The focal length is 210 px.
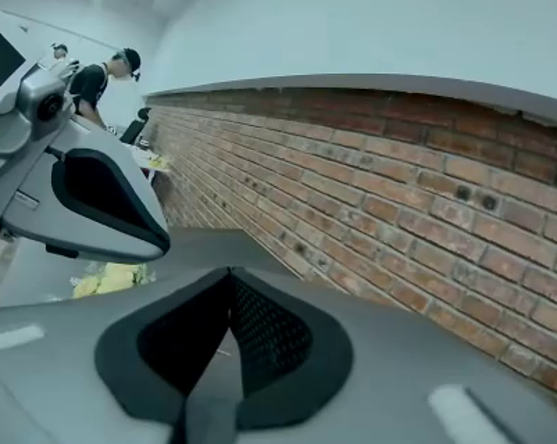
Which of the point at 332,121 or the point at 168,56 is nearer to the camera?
the point at 332,121

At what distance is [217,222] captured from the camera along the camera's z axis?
44.57 inches

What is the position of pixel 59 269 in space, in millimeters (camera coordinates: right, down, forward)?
(-435, 134, 301)

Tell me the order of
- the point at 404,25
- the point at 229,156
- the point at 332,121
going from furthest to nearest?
the point at 229,156 > the point at 332,121 > the point at 404,25

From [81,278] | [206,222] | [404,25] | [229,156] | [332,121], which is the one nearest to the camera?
[81,278]

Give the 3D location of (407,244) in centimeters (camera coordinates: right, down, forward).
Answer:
(35.0, 7.4, 56.5)

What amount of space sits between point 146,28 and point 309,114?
419.5 cm

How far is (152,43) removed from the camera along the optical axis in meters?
2.468

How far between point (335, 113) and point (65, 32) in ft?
15.117

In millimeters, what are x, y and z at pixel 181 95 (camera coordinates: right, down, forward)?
(-968, -1274, 1711)

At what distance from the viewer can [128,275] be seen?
0.344 m

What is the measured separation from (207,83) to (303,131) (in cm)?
78.8

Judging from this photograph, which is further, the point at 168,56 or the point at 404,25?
the point at 168,56

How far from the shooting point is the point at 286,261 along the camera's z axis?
2.697 feet

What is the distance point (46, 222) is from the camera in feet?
0.232

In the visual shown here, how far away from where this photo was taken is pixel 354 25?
0.472 m

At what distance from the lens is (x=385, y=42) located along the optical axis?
1.403 feet

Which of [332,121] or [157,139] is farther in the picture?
[157,139]

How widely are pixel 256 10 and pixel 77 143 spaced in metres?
1.288

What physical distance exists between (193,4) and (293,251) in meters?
2.995

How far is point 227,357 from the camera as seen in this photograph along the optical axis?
37.4cm

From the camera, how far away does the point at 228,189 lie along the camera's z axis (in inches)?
42.65

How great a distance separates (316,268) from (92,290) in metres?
0.634
